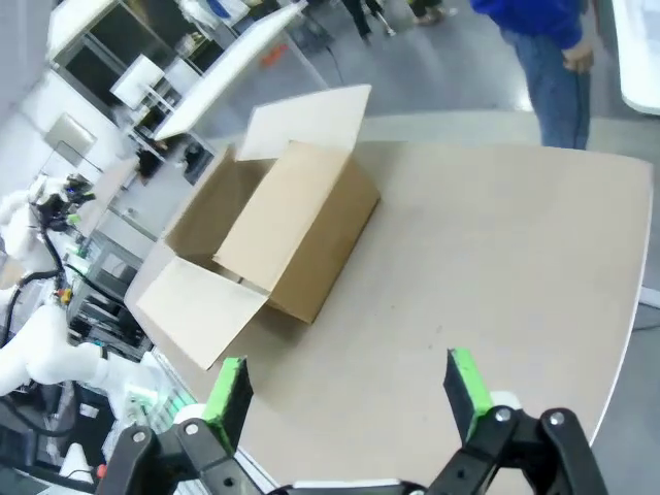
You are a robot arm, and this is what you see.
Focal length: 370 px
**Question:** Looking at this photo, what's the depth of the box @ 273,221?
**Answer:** 53.3 centimetres

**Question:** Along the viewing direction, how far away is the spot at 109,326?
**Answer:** 232.7 centimetres

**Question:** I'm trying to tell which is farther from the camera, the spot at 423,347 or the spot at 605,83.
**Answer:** The spot at 605,83

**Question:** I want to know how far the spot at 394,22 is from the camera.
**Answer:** 310.7 centimetres

